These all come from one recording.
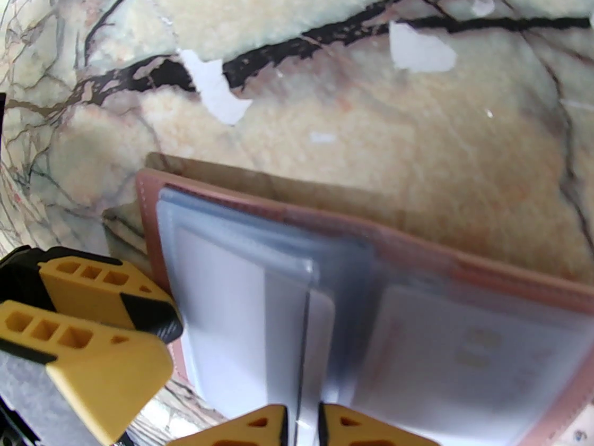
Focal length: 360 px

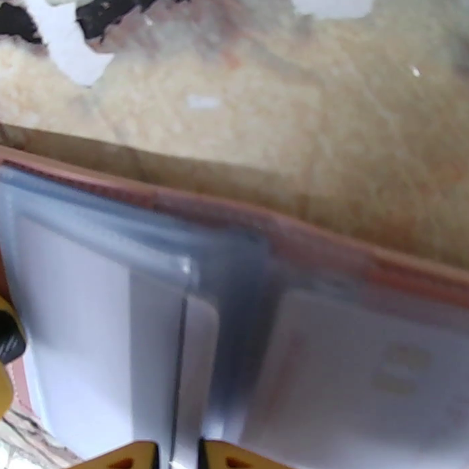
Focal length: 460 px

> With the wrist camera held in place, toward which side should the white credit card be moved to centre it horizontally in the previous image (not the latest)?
left
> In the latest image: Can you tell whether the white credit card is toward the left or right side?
right
